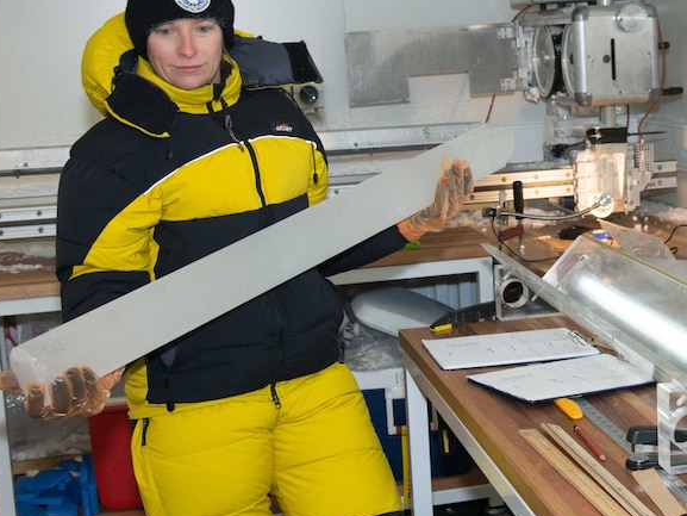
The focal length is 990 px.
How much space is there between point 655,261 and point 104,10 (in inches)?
78.2

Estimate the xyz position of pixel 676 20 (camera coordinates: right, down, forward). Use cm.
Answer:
(107, -76, 314)

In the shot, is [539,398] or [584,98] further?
[584,98]

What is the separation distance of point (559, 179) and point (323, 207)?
1.05m

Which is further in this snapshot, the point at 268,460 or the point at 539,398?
the point at 268,460

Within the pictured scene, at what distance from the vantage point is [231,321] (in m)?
1.93

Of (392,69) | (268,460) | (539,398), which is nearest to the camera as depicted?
(539,398)

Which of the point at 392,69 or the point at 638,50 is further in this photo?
the point at 392,69

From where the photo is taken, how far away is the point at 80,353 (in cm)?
174

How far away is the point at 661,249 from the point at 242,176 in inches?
42.8

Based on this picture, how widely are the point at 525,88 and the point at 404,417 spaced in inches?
45.3

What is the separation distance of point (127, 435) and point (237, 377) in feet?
3.45

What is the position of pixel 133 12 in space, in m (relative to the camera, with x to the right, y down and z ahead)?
(-0.41, -0.48, 1.93)

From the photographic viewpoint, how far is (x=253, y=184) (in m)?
1.94

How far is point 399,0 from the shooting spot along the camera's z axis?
3.35 metres

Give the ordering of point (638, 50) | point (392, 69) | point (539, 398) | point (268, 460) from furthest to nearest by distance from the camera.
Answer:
1. point (392, 69)
2. point (638, 50)
3. point (268, 460)
4. point (539, 398)

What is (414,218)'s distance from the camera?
2.09m

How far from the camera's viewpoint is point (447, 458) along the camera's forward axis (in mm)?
2952

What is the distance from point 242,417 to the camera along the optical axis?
1941 millimetres

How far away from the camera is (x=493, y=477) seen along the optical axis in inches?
63.0

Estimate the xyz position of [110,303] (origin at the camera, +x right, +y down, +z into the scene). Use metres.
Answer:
(-0.41, 0.08, 1.76)

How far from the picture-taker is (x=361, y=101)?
131 inches

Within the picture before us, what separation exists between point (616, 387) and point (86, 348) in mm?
928
